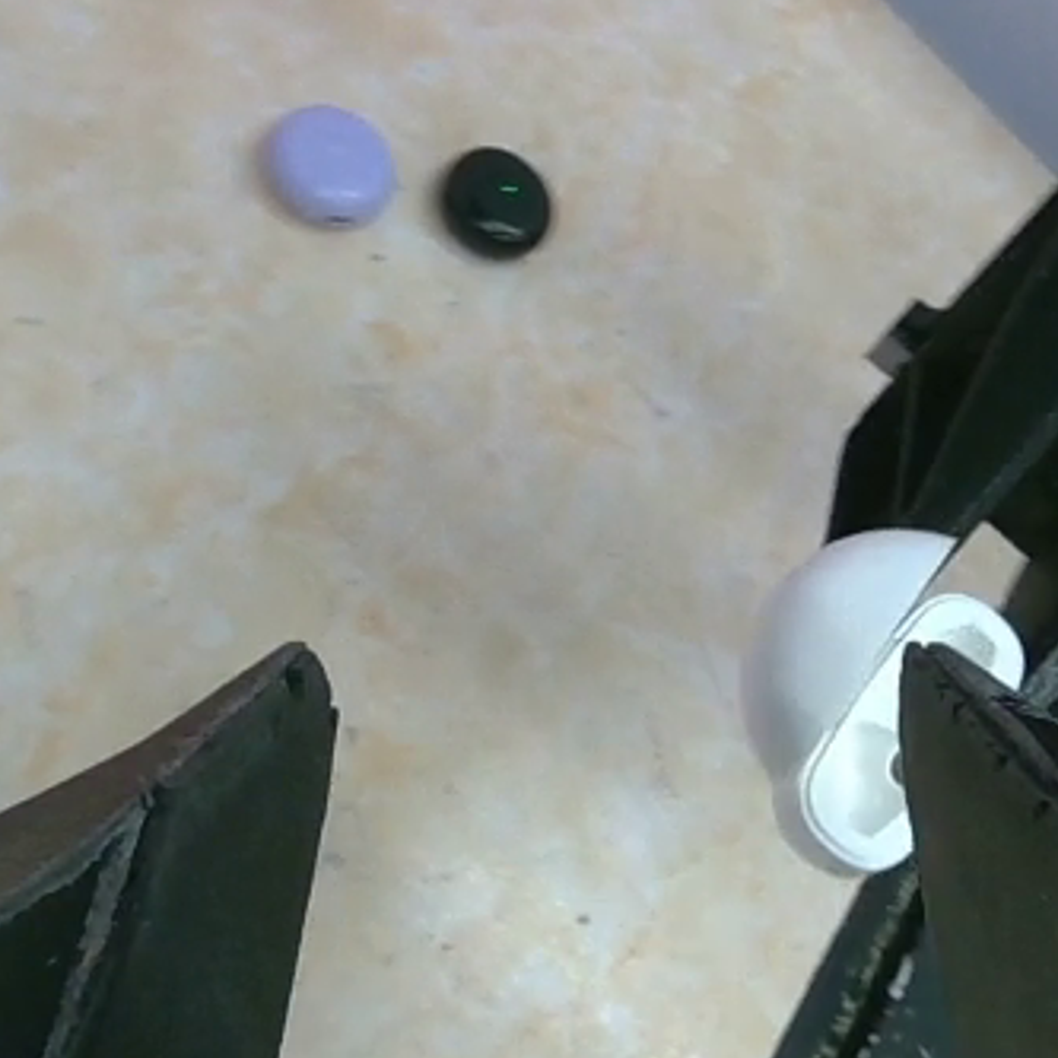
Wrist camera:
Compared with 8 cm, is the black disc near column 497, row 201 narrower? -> yes
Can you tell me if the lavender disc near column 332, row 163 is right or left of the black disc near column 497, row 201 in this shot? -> left
